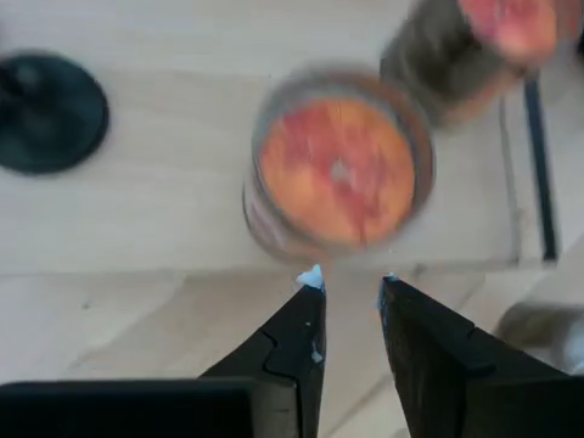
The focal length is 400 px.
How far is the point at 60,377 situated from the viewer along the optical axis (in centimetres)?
33.3

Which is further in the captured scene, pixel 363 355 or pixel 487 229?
pixel 363 355

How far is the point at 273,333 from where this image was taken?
72 millimetres

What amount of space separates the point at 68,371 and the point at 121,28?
0.272m

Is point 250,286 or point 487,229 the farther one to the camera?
point 250,286

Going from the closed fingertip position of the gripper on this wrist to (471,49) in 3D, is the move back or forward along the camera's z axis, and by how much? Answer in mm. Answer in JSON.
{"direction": "forward", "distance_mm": 76}

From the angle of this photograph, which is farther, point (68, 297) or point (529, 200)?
point (68, 297)

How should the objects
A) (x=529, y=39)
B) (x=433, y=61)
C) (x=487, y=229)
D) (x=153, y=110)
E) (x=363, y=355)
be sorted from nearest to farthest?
(x=529, y=39)
(x=433, y=61)
(x=153, y=110)
(x=487, y=229)
(x=363, y=355)

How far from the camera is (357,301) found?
1.267 feet

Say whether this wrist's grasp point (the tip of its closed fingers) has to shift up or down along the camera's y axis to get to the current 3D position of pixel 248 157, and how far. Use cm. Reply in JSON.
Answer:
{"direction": "up", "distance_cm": 5.7}

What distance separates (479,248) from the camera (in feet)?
0.835

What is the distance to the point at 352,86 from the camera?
0.582ft

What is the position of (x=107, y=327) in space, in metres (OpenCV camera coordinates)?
(-0.158, 0.094, 0.345)

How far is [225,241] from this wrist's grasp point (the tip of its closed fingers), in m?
0.132

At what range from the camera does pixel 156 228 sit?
0.732 ft

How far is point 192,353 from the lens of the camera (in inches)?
13.87

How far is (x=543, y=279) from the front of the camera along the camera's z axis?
0.426 metres

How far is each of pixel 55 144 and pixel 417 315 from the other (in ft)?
0.690

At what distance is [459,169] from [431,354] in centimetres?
21.9

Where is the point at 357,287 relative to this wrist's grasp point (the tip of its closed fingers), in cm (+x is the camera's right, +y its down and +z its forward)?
(4.9, 4.8, 28.0)

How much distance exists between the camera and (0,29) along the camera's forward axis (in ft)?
0.739

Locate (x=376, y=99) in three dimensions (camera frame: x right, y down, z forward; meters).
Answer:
(0.039, -0.055, 0.179)

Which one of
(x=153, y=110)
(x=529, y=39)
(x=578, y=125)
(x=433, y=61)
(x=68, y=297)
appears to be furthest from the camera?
(x=578, y=125)

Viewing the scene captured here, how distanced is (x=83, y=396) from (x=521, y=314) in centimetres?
44.9

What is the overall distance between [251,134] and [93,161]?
89 mm

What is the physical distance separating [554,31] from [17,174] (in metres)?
0.287

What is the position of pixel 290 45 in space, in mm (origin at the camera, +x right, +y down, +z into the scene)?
(-1, -112, 254)
